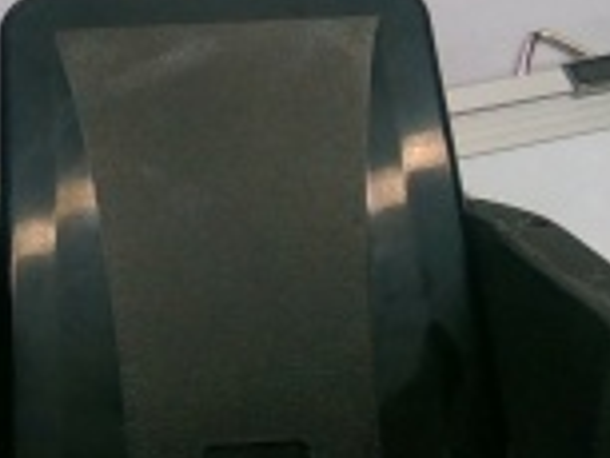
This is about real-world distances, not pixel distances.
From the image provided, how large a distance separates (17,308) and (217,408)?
22 millimetres

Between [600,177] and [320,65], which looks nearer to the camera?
[320,65]

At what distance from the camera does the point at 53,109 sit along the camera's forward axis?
0.09 metres

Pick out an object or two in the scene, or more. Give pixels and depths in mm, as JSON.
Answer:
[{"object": "black eraser", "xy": [217, 292], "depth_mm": 85}]

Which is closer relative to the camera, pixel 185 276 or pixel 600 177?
pixel 185 276

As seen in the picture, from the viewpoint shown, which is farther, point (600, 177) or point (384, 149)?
point (600, 177)

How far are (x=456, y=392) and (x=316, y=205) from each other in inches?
0.89

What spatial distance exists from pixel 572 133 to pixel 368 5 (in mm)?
121

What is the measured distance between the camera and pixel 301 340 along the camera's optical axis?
0.277 feet

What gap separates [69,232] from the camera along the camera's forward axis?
8.4 cm

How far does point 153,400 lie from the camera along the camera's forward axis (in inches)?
3.13

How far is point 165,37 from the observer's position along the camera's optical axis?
0.310 feet

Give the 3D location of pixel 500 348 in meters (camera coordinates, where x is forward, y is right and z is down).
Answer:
(0.090, 0.019, 0.012)

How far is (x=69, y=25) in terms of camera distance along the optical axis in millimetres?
93

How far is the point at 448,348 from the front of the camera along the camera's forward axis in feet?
0.29

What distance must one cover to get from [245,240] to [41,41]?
0.03 metres

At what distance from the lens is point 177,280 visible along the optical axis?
84 millimetres

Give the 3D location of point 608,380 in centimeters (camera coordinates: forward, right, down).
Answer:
(7.6, 2.4, 1.2)
